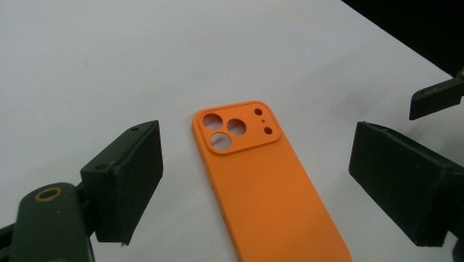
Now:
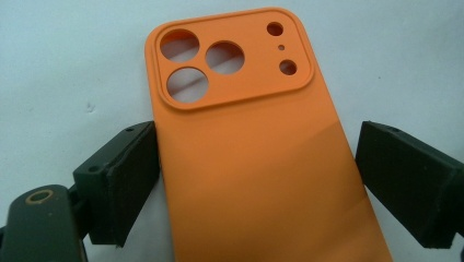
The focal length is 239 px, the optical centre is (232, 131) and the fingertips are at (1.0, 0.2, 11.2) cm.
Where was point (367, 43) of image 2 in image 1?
[302, 117]
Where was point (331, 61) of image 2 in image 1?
[286, 126]
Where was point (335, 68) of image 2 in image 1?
[288, 130]
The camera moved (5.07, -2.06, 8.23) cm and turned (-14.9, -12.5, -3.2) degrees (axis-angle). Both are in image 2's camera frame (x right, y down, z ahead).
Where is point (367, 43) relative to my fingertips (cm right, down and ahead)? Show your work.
Same point in image 1: (302, 117)
Lens distortion: small, but the parallax is too slight for a reliable depth
Depth ≈ 12.4 cm
Right of the camera = (x − centre x) × depth / focal length = (367 − 232) × 12.4 / 239 = 7.0 cm
Down from the camera = (y − centre y) × depth / focal length = (43 − 131) × 12.4 / 239 = -4.6 cm
From the fingertips = (right, down, depth) − fingertips = (7.0, -4.6, 12.4) − (1.0, 0.2, 11.2) = (6.0, -4.8, 1.2) cm
If I closed now, would that point be between the fingertips? no
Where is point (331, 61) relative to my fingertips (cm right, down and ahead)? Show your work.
Same point in image 1: (286, 126)
Lens distortion: small
With the camera's turn undone = (286, 126) rotated by (14.9, 12.5, 3.2) degrees = (351, 64)
Disparity in x = 351 − 331 = 20 px
Pixels from centre = 351 − 232 = 119 px
Depth = (focal length × move right − pixels from centre × move ahead) / disparity = (239 × 5.07 − 119 × 8.23) / 20 = (1211.73 − 979.37) / 20 = 232.36 / 20 = 11.6 cm
Right of the camera = (x − centre x) × depth / focal length = (331 − 232) × 11.6 / 239 = 4.8 cm
Down from the camera = (y − centre y) × depth / focal length = (61 − 131) × 11.6 / 239 = -3.4 cm
From the fingertips = (right, down, depth) − fingertips = (4.8, -3.4, 11.6) − (1.0, 0.2, 11.2) = (3.8, -3.6, 0.4) cm
If I closed now, would that point be between the fingertips? no
